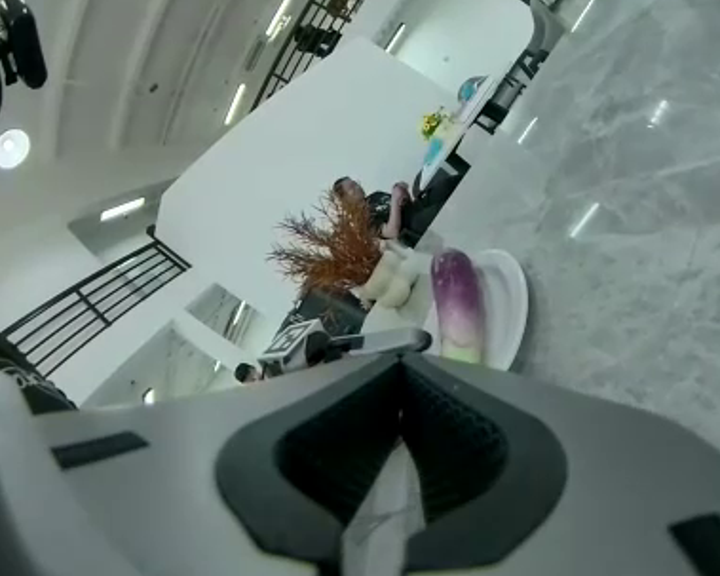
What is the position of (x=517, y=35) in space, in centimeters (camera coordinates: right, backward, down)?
(279.9, -340.5, -450.7)

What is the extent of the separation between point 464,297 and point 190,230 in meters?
4.67

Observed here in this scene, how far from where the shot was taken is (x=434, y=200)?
174.5 centimetres

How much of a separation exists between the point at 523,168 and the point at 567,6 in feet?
27.26

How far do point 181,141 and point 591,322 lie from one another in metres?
8.51

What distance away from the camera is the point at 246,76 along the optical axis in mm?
6080

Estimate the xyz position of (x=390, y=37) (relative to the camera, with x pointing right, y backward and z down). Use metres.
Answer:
(0.402, -3.794, -4.340)

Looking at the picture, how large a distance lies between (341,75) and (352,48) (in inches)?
12.38

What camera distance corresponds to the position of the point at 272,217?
359.1 cm

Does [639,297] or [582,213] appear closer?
[639,297]

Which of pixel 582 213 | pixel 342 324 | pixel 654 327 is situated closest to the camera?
pixel 654 327

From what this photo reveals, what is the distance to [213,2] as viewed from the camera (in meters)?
3.81

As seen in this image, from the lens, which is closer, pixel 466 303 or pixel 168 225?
pixel 466 303

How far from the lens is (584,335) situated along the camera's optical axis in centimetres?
14.2

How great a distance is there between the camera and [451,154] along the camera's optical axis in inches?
53.74

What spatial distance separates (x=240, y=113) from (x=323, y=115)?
220.81 inches

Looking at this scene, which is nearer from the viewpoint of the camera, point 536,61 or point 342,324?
point 536,61

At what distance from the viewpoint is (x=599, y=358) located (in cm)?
12.6

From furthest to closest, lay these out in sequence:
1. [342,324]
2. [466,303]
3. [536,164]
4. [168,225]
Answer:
[168,225] > [342,324] > [536,164] > [466,303]

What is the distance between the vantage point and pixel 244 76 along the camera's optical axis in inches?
239.63

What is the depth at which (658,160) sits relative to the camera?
0.12 meters

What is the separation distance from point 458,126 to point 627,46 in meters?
1.11

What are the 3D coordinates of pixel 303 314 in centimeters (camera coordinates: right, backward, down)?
(-64.4, -332.9, 30.7)
